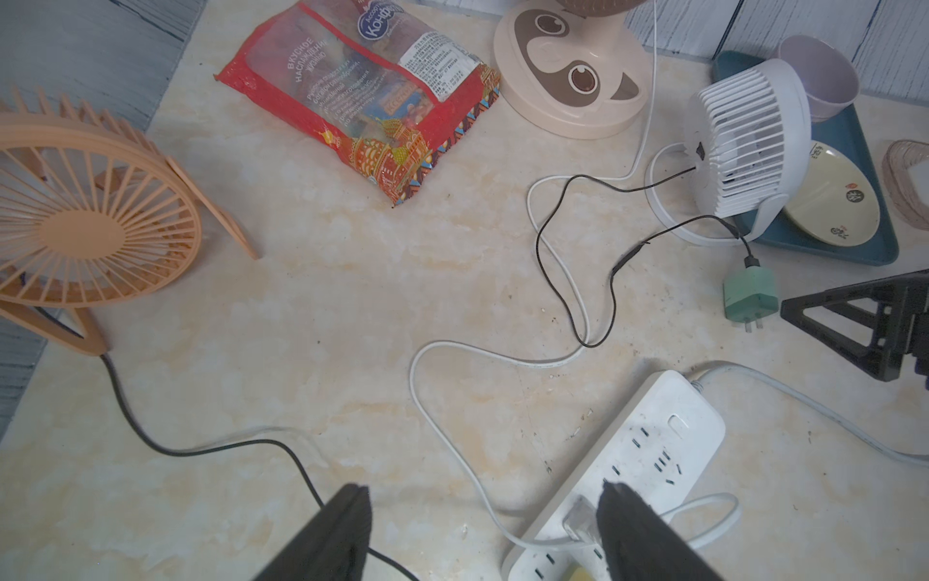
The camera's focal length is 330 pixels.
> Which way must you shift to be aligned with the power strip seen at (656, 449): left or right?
Pretty sure it's right.
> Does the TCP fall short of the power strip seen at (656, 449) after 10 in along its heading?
No.
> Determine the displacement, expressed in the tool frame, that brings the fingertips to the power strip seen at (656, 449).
Move the gripper 6.4 in to the right, 5.9 in down and 5.4 in forward.
